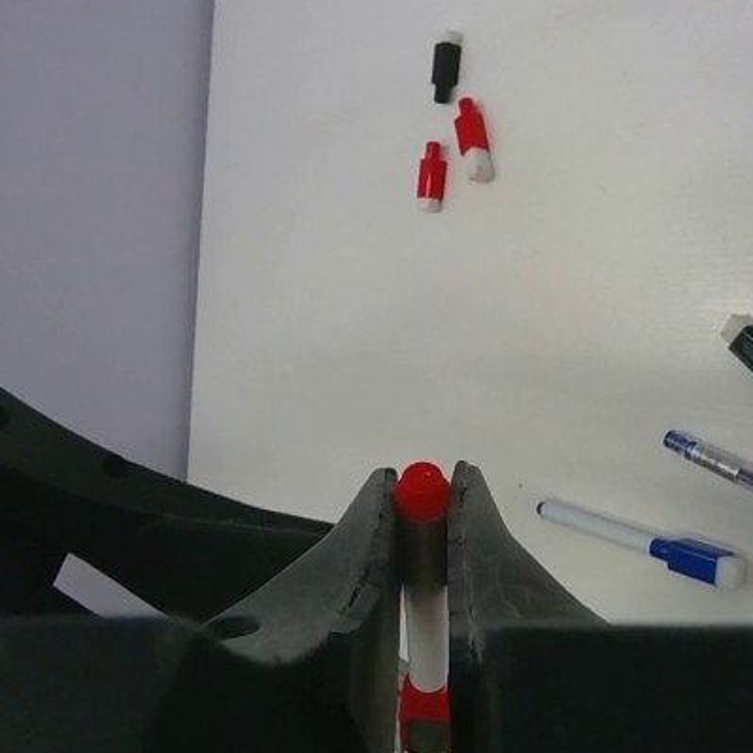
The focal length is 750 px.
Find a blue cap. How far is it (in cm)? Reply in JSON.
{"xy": [719, 567], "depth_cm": 29.2}
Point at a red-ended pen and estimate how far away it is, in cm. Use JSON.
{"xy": [421, 491], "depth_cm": 12.5}
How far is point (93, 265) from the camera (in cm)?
72.9
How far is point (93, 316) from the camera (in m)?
0.734
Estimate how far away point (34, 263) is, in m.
0.696
